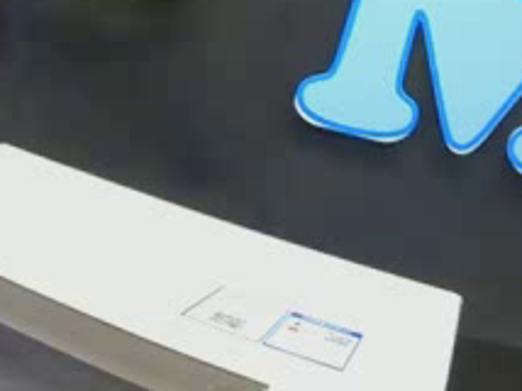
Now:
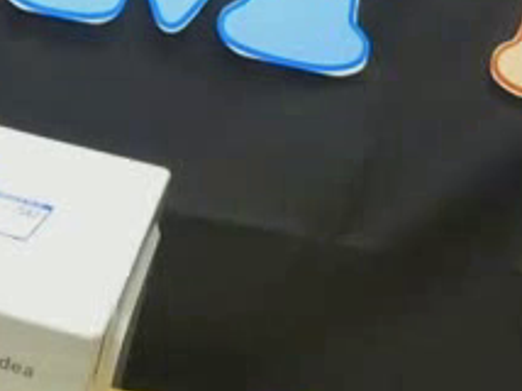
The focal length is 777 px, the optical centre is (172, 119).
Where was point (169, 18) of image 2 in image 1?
[460, 139]
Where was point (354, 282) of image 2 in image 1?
out of view
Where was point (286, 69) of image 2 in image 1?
out of view
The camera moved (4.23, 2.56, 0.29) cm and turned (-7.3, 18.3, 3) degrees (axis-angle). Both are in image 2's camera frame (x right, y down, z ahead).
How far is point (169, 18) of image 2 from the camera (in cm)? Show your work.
In image 1: (460, 139)
Lens distortion: too large to triangulate
Estimated depth: about 70.5 cm
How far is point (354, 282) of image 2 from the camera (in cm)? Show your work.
In image 1: out of view, so can't triangulate
Estimated depth: about 72.4 cm
